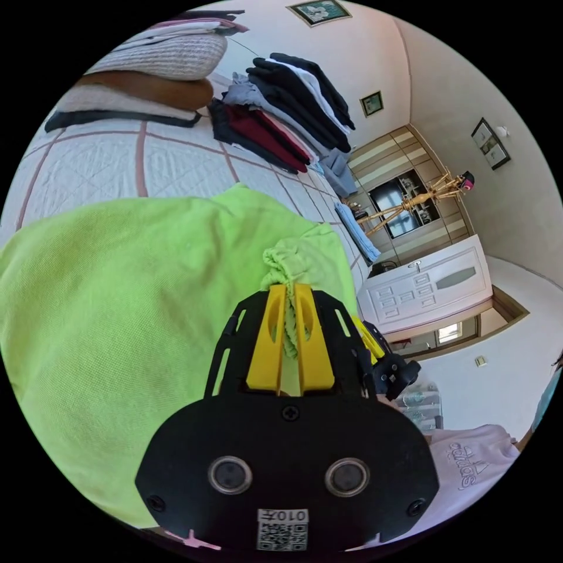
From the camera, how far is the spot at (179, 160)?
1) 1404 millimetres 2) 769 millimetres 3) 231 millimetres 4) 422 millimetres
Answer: 3
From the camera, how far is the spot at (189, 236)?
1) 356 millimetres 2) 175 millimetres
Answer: 2
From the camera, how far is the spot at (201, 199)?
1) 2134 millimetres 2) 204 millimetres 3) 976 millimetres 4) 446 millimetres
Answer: 2
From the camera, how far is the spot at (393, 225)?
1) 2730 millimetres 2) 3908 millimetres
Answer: 2
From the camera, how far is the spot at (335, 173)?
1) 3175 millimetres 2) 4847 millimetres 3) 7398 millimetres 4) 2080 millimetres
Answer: 1
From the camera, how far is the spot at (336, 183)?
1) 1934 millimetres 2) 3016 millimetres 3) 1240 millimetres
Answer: 2
